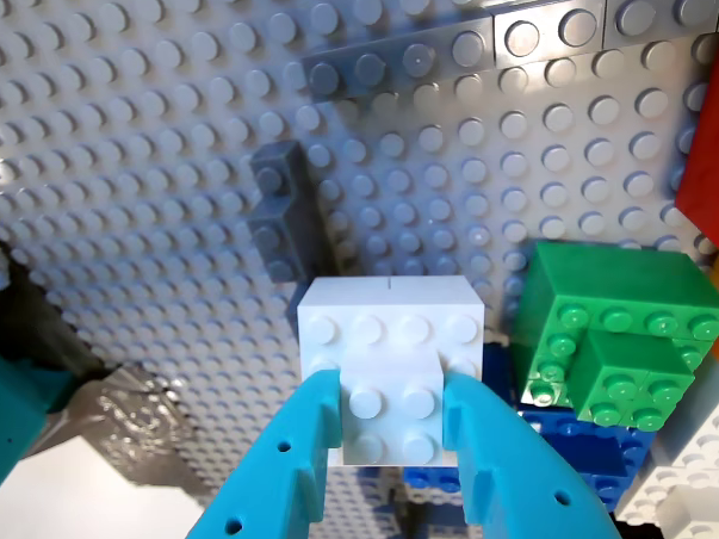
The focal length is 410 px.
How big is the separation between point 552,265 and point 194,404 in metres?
0.126

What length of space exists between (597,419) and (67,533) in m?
0.352

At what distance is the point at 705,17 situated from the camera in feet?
0.181

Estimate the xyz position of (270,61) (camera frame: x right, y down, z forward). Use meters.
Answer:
(-0.016, -0.038, 0.076)

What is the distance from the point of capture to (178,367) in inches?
5.35

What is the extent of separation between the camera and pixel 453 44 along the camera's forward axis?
0.062 metres

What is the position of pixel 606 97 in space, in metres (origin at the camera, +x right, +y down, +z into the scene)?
(0.042, -0.029, 0.070)

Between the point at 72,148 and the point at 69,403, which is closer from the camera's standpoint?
the point at 72,148

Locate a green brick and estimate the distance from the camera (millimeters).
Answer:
(615, 328), 73 millimeters

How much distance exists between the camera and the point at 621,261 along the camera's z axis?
0.265 ft

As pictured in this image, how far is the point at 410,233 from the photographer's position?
92 mm

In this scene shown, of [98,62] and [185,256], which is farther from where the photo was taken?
[185,256]

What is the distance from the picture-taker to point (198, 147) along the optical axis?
3.49 inches

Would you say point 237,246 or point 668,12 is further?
point 237,246

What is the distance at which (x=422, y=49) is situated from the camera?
6.2 cm

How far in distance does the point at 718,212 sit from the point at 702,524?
0.256 ft

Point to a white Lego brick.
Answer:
[390, 371]

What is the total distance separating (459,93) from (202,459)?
169 millimetres

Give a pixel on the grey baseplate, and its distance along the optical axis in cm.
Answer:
(128, 134), 8.9 cm

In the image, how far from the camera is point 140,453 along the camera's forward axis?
0.177 m
